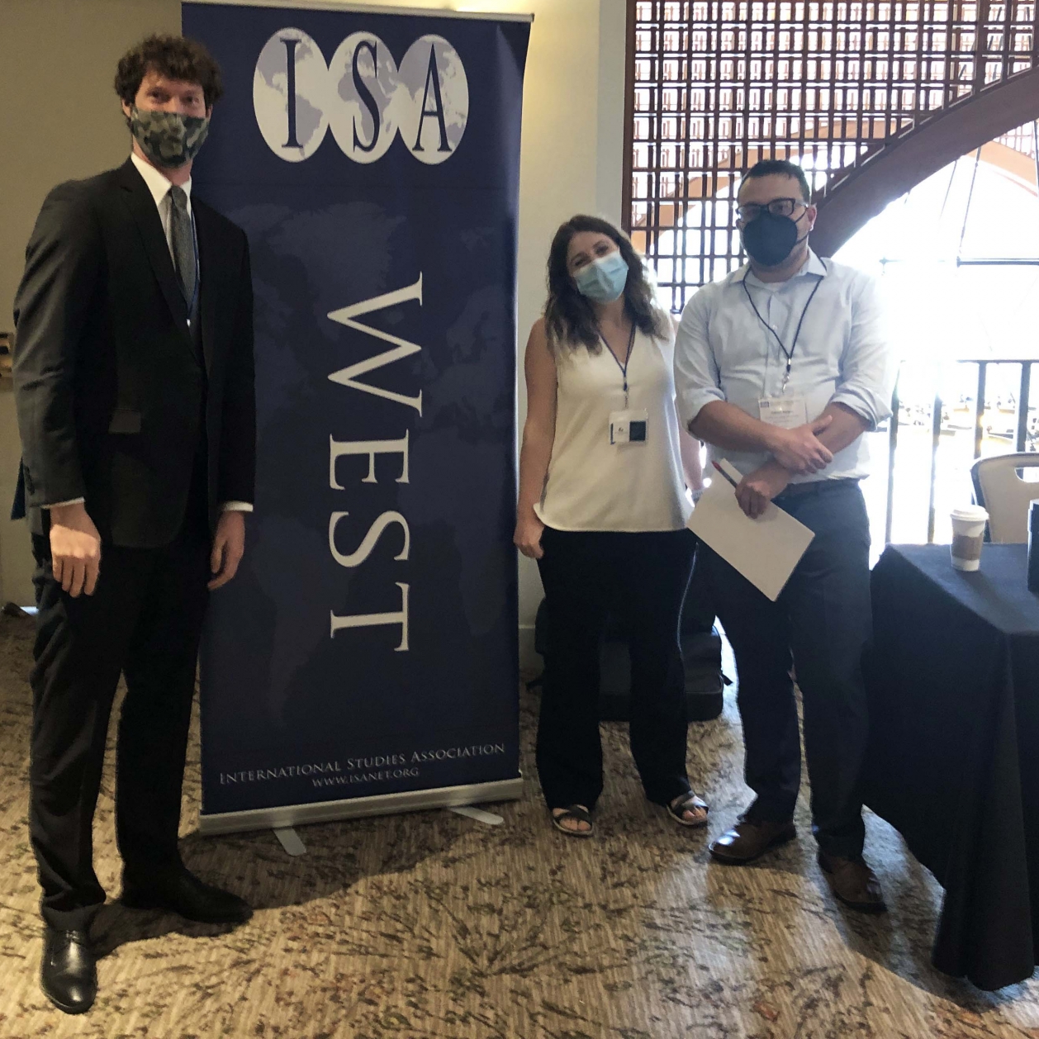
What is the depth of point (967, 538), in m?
2.109
